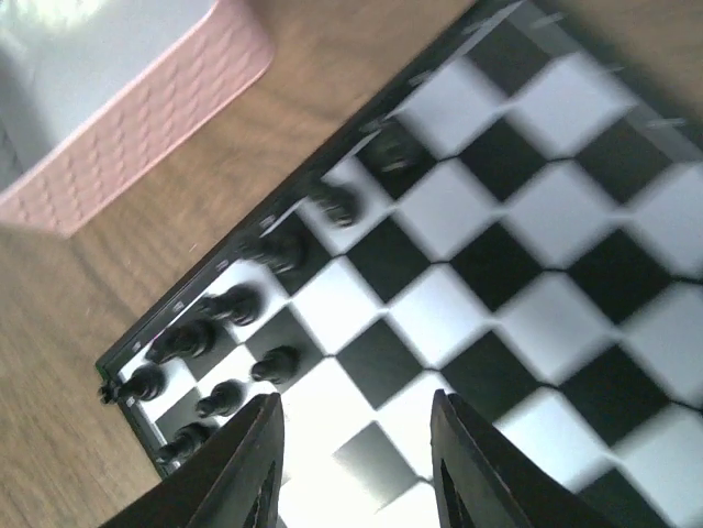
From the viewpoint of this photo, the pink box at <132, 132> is 21.4 cm away.
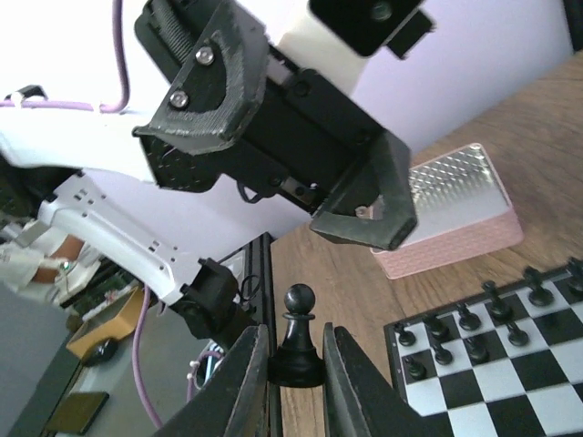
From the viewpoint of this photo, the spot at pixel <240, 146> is 18.3 cm away.
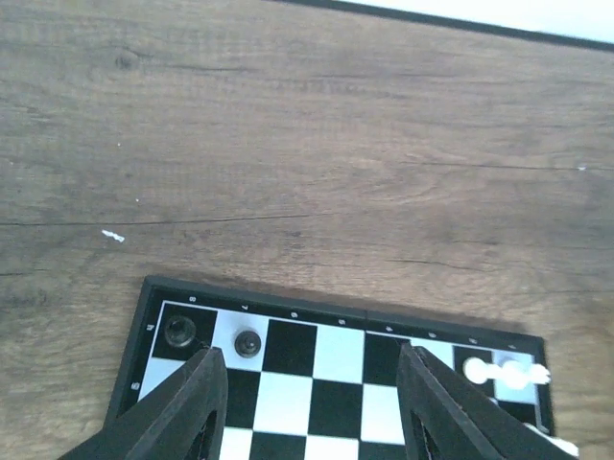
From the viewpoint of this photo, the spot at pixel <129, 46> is 30.0 cm away.
